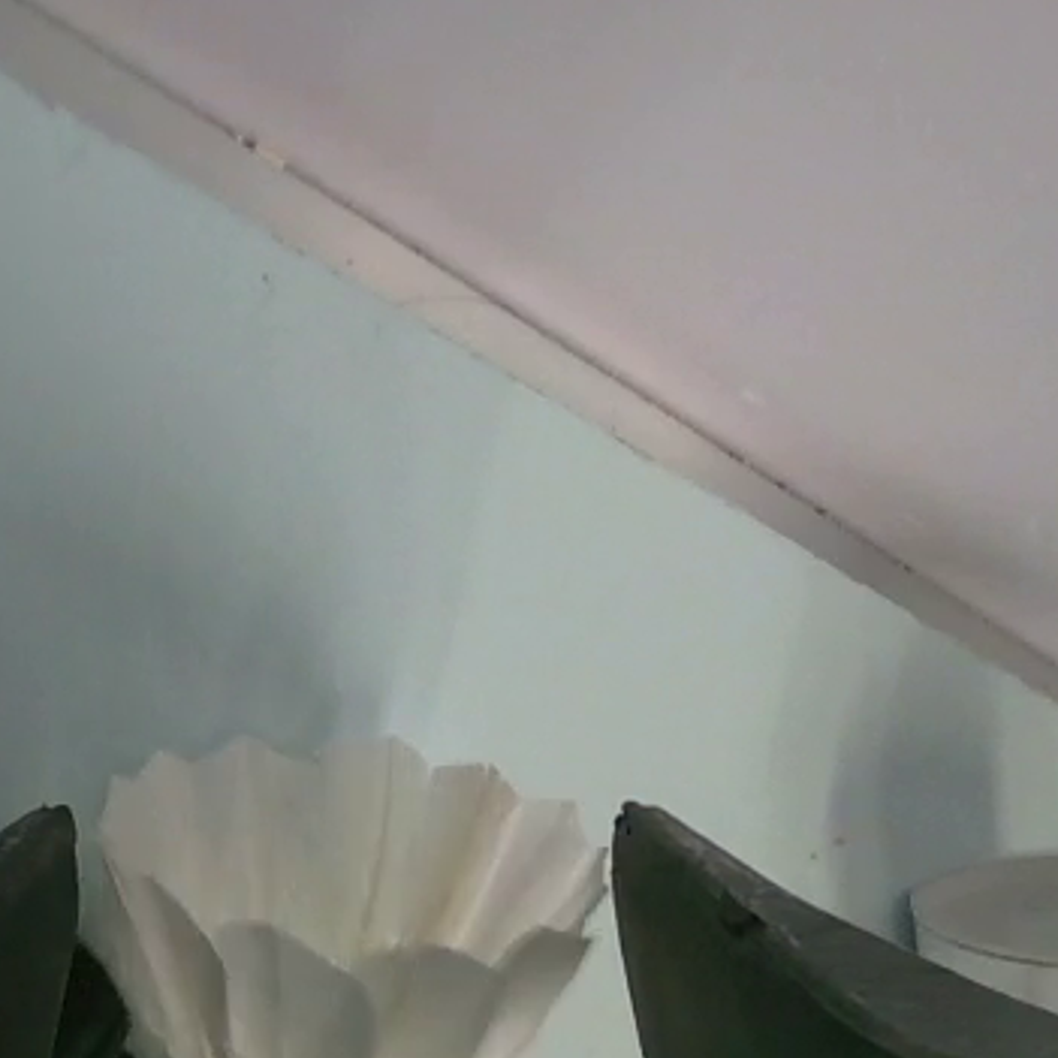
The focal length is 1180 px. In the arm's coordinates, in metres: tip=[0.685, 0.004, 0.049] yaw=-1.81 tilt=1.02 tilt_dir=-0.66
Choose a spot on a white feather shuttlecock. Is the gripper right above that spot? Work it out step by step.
White feather shuttlecock: at (330, 1023)
Where the gripper would land: (339, 839)
Offset right in the picture ≈ -0.012 m
Offset up in the picture ≈ -0.017 m
Picture right, in the arm's axes = (cos(yaw), sin(yaw)) = (cos(-1.81), sin(-1.81)) = (-0.237, -0.972)
Picture up, in the arm's axes = (-sin(yaw), cos(yaw)) = (0.972, -0.237)
Move = offset right × picture right + offset up × picture up = -0.012 × (-0.237, -0.972) + (-0.017) × (0.972, -0.237) = (-0.014, 0.016) m
Goal = tip + move = (0.685, 0.004) + (-0.014, 0.016) = (0.671, 0.020) m
Distance to move = √((-0.014)² + 0.016²) = 0.021 m
Lined up (within 0.02 m)? 0.021 ≥ 0.02, so no
